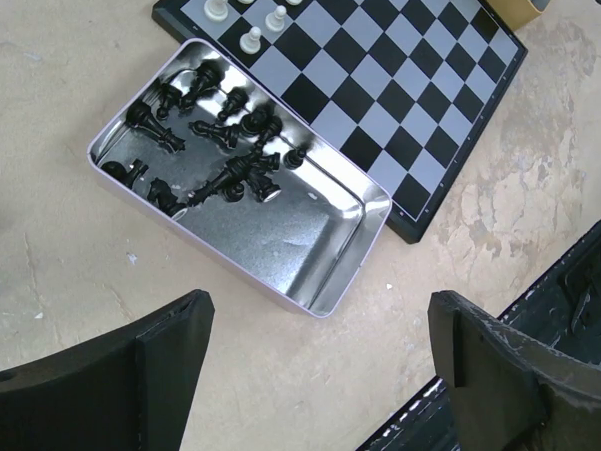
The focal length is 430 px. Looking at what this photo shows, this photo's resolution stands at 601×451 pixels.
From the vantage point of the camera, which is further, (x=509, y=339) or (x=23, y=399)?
(x=509, y=339)

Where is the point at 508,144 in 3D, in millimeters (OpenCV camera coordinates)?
(233, -91, 458)

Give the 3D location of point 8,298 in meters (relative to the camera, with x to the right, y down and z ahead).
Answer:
(-0.181, 0.046, 0.288)

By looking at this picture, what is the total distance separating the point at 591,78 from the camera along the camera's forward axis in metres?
0.53

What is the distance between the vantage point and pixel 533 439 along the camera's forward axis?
2.80 inches

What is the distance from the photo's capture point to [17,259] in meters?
0.29

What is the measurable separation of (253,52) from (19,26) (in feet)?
0.51

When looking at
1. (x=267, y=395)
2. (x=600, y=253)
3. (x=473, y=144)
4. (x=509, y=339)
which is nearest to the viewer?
(x=509, y=339)

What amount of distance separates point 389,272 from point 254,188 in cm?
14.2

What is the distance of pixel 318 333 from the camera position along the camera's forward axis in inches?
13.95

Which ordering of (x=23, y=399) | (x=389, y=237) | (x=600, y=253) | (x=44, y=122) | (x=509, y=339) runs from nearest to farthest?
(x=23, y=399) → (x=509, y=339) → (x=44, y=122) → (x=389, y=237) → (x=600, y=253)

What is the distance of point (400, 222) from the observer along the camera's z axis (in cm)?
37.7

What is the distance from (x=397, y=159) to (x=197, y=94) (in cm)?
17.6

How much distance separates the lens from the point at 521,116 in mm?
471

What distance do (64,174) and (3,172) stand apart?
0.109 ft

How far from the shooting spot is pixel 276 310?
0.34m

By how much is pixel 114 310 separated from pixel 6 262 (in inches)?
2.74

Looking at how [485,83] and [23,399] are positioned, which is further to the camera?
[485,83]

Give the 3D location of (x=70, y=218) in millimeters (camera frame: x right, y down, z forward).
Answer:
(-153, -5, 305)

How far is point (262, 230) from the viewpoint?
34.7cm

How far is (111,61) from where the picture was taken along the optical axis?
0.33 m

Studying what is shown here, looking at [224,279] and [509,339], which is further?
[224,279]

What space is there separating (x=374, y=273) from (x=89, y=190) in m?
0.23
